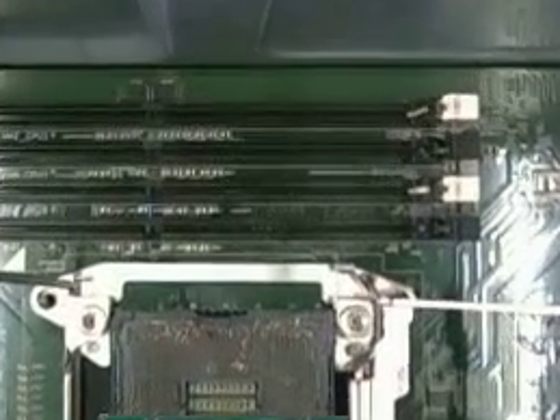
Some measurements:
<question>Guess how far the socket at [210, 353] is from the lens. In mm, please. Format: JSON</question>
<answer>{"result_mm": 227}</answer>
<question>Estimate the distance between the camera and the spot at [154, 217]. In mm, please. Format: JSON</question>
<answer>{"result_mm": 229}</answer>
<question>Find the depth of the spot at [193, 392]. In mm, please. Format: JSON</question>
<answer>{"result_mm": 227}</answer>
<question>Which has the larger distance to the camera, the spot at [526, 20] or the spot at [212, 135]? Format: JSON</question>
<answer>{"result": "spot at [212, 135]"}</answer>
